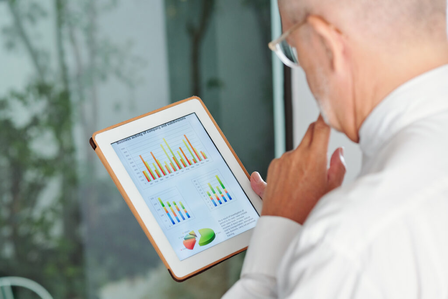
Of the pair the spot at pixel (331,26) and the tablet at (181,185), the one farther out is the tablet at (181,185).
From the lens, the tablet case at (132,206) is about 33.5 inches away.
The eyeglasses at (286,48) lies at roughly 30.2 inches from the camera.
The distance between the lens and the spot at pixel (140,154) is 34.8 inches.
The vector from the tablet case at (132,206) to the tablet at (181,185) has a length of 3.0 inches.
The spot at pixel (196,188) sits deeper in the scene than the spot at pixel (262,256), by 6.7 inches.
